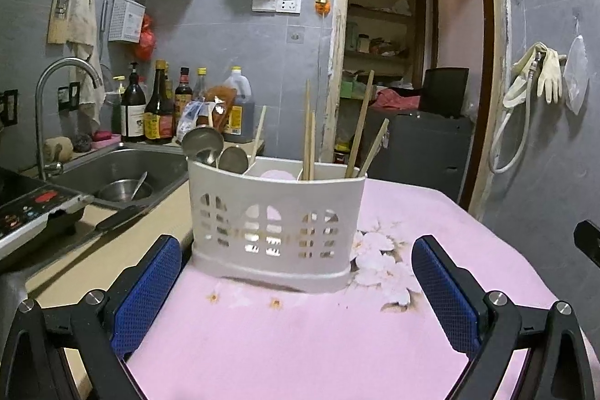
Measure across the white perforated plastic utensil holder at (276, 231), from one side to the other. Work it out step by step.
Actual size: about 14.2 cm
Edge pixels: (265, 284), (279, 159)
Size in pixels = sqrt((279 - 265)^2 + (284 - 159)^2) = 126 px
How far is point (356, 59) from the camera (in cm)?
212.1
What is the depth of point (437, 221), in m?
0.455
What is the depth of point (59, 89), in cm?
55.8
